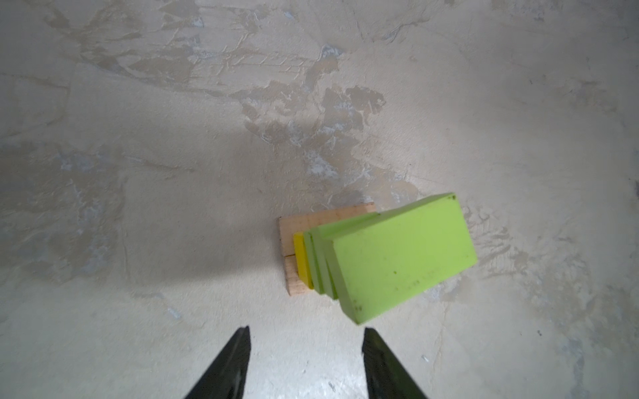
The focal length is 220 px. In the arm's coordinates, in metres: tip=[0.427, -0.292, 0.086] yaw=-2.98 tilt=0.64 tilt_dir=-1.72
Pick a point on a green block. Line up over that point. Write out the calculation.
Green block: pixel (391, 256)
Where the gripper would land: (286, 286)
Gap right in the image ≈ 0.030 m
Gap up in the image ≈ 0.027 m
Image right, in the arm's axes = (cos(yaw), sin(yaw)) = (cos(-2.98), sin(-2.98)) = (-0.987, -0.161)
Image up, in the arm's axes = (-sin(yaw), cos(yaw)) = (0.161, -0.987)
Move = gap right × image right + gap up × image up = 0.030 × (-0.987, -0.161) + 0.027 × (0.161, -0.987) = (-0.025, -0.031) m
Goal = tip + move = (0.427, -0.292) + (-0.025, -0.031) = (0.402, -0.323) m
Distance to move = √((-0.025)² + (-0.031)²) = 0.040 m
Already lined up (within 0.02 m)? 0.040 ≥ 0.02, so no
